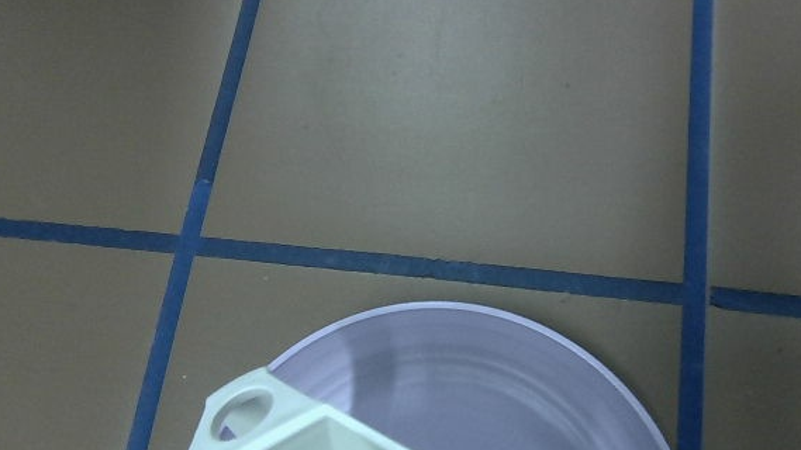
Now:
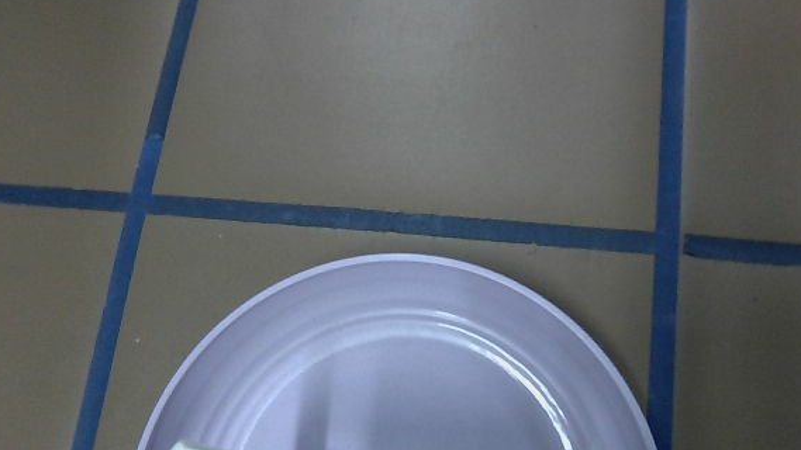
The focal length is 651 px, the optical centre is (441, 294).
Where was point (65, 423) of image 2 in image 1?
out of view
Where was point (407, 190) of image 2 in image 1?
[445, 238]
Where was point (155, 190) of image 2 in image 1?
[203, 233]
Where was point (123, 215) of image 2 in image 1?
[172, 256]
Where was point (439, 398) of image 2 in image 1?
[476, 440]
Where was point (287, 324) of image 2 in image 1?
[332, 365]
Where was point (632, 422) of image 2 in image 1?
out of view
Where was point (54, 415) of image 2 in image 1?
[102, 448]
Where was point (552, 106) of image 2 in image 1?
[584, 161]
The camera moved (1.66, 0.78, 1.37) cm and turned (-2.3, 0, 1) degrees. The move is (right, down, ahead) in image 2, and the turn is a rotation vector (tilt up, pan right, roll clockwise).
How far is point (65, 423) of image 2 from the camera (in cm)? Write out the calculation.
In image 1: out of view, so can't triangulate
Depth ≈ 28.5 cm
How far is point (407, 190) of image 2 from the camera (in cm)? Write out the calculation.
In image 1: (445, 238)
Lens distortion: small
With the camera's turn undone = (445, 238) rotated by (2.3, 0, -1) degrees = (444, 212)
Disparity in x = 444 − 407 = 37 px
Pixels from centre = 444 − 441 = 3 px
Depth = (focal length × move right − pixels from centre × move ahead) ÷ disparity = (651 × 1.66 − 3 × 1.37) ÷ 37 = (1080.66 − 4.11) ÷ 37 = 1076.55 ÷ 37 = 29.1 cm
